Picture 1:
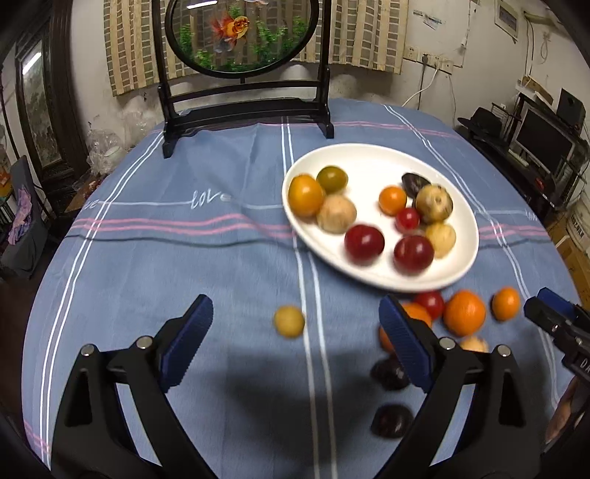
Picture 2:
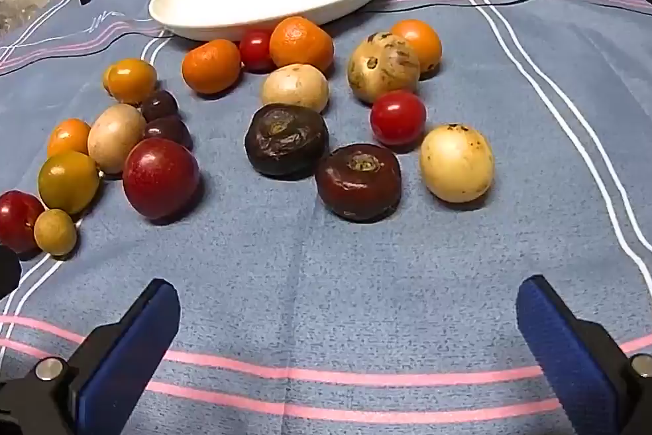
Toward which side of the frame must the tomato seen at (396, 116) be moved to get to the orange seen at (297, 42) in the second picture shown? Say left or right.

Left

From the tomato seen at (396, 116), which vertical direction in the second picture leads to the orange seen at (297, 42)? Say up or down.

Up

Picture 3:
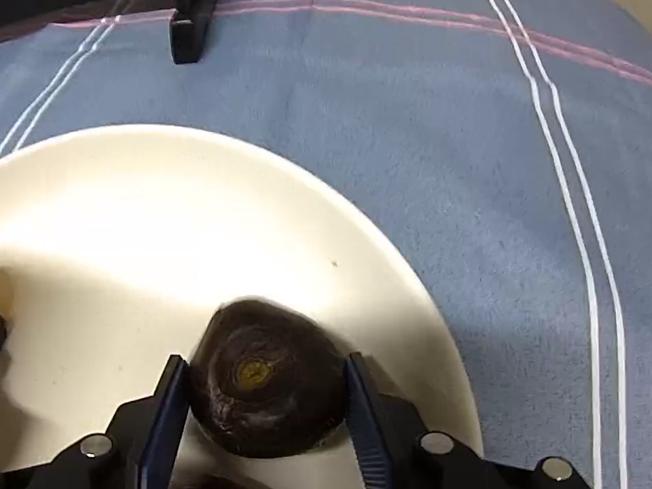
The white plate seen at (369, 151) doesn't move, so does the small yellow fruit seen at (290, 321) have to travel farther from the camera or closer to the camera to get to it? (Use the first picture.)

Farther

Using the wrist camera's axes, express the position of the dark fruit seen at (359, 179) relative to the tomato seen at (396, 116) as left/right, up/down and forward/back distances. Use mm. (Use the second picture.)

Left 20 mm, down 32 mm, back 27 mm

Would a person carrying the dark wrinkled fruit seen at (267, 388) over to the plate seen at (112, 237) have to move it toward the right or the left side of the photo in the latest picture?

Left

